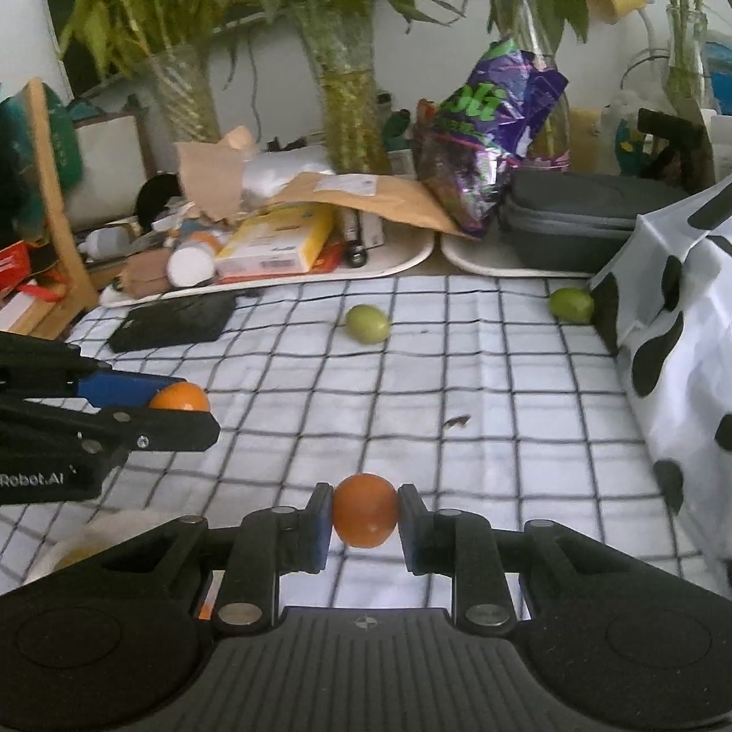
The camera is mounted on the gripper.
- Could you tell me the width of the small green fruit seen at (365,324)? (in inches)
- 1.4 in
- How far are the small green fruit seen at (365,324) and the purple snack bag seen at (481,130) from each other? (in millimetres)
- 230 mm
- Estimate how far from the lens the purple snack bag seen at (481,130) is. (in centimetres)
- 34.0 cm
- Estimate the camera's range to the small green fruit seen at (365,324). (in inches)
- 12.7 in
